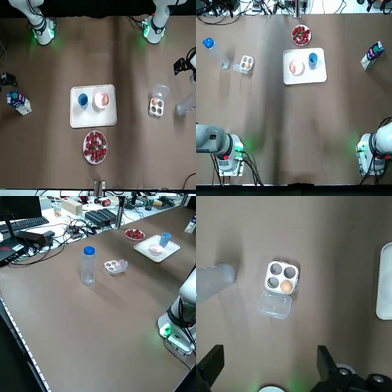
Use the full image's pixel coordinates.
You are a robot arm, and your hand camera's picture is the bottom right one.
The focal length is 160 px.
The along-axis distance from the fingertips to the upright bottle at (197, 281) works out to 0.22 m.
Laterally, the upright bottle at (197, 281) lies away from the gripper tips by 0.19 m to the left.
